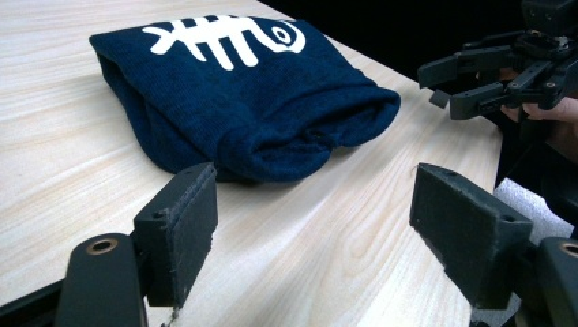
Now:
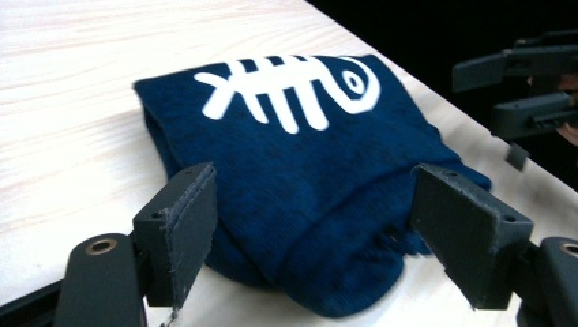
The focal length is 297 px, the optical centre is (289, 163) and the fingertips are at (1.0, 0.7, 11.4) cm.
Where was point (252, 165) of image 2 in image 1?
[193, 82]
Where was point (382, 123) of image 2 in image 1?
[305, 58]
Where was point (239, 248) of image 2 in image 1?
[186, 140]
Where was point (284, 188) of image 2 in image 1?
[222, 101]
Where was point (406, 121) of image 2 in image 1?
[329, 61]
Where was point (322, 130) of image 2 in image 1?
[254, 66]
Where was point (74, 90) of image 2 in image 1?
[37, 61]
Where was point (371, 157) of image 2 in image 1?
[295, 80]
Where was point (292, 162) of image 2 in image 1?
[230, 89]
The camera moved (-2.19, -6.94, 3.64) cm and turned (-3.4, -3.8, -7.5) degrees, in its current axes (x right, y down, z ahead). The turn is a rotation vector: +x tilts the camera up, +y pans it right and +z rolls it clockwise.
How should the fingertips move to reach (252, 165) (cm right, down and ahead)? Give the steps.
Same point in image 1: (193, 82)
Lens distortion: small
Without the rotation = (193, 82) rotated by (3.4, 3.8, 7.5) degrees = (225, 54)
Parallax in y = 54 - 165 = -111 px
Pixels from centre = 54 - 163 = -109 px
Depth = (focal length * move down - pixels from centre * move ahead) / parallax = (297 * (-6.94) - (-109) * 3.64) / (-111) = (-2061.18 - (-396.76)) / (-111) = -1664.42 / (-111) = 15.0 cm
Right of the camera = (x - centre x) * depth / focal length = (252 - 289) * 15.0 / 297 = -1.9 cm
Down from the camera = (y - centre y) * depth / focal length = (165 - 163) * 15.0 / 297 = 0.1 cm
Offset = (right, down, depth) - fingertips = (-1.9, 0.1, 15.0) - (1.0, 0.7, 11.4) = (-2.9, -0.6, 3.6) cm
Between the fingers? no
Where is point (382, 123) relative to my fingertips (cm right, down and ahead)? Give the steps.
Same point in image 1: (305, 58)
Lens distortion: small
Without the rotation = (305, 58) rotated by (3.4, 3.8, 7.5) degrees = (341, 41)
Parallax in y = 41 - 123 = -82 px
Pixels from centre = 41 - 163 = -122 px
Depth = (focal length * move down - pixels from centre * move ahead) / parallax = (297 * (-6.94) - (-122) * 3.64) / (-82) = (-2061.18 - (-444.08)) / (-82) = -1617.1 / (-82) = 19.7 cm
Right of the camera = (x - centre x) * depth / focal length = (382 - 289) * 19.7 / 297 = 6.2 cm
Down from the camera = (y - centre y) * depth / focal length = (123 - 163) * 19.7 / 297 = -2.7 cm
Offset = (right, down, depth) - fingertips = (6.2, -2.7, 19.7) - (1.0, 0.7, 11.4) = (5.2, -3.4, 8.3) cm
Between the fingers? no
